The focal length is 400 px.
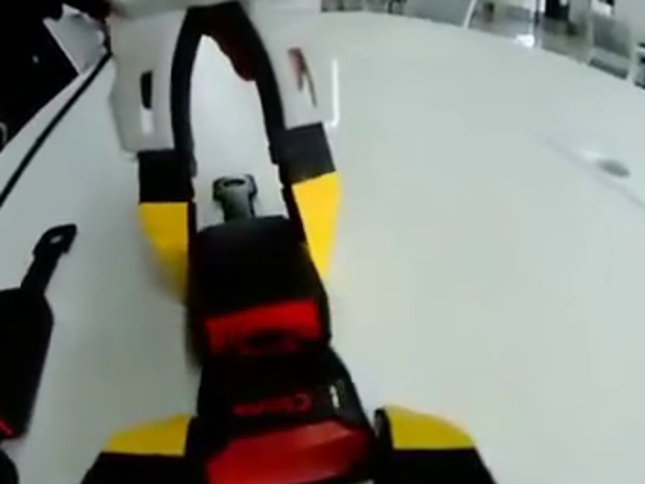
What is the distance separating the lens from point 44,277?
0.18 metres

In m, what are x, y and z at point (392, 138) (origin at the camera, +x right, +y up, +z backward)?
(0.060, 0.086, -0.324)

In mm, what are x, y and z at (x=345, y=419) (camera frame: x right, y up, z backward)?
(7, -48, -100)

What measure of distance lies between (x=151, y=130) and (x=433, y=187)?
0.595 feet

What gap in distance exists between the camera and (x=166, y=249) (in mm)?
158

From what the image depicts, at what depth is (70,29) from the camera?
3.098 ft

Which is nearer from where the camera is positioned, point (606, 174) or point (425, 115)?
point (606, 174)

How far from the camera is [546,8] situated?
14.443ft

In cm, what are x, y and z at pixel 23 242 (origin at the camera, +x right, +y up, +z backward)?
(-20.3, 0.0, -21.6)

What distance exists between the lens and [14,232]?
0.737 ft

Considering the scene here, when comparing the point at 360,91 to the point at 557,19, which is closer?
the point at 360,91

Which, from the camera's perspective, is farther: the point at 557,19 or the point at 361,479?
the point at 557,19

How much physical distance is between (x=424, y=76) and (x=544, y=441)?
1.656ft

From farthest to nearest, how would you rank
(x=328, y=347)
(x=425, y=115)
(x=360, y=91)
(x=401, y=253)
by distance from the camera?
(x=360, y=91) > (x=425, y=115) > (x=401, y=253) > (x=328, y=347)

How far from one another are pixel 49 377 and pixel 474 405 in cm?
17.3

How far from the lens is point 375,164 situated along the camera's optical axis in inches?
11.16

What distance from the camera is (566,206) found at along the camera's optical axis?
23.9 centimetres

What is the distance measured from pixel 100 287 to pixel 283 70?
140 millimetres

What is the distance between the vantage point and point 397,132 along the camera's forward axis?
0.33m

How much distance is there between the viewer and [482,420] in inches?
4.91

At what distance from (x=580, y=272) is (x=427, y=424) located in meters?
0.15

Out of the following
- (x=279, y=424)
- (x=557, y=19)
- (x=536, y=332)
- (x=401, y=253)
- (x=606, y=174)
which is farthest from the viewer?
(x=557, y=19)

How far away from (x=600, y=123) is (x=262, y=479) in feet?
1.70
